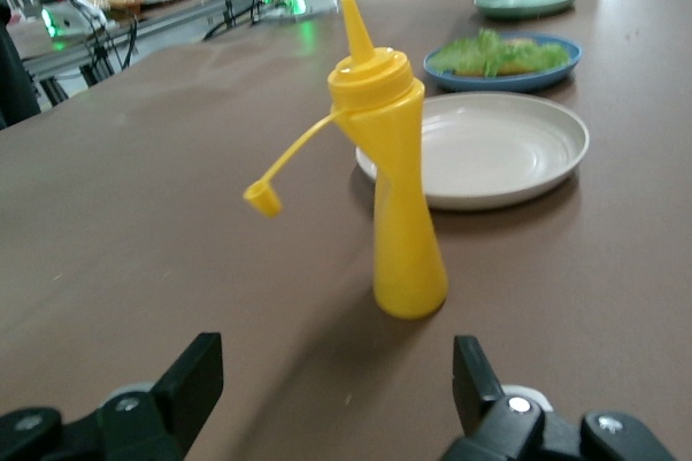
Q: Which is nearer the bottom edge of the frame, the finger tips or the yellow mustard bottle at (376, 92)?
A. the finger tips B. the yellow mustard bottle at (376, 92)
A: A.
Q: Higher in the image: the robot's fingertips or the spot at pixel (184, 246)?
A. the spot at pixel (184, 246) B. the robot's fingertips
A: A.
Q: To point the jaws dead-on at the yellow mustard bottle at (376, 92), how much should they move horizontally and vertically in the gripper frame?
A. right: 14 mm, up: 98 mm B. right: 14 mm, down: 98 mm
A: A.
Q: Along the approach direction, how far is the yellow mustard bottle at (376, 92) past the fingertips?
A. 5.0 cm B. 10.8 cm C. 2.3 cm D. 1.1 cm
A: A.
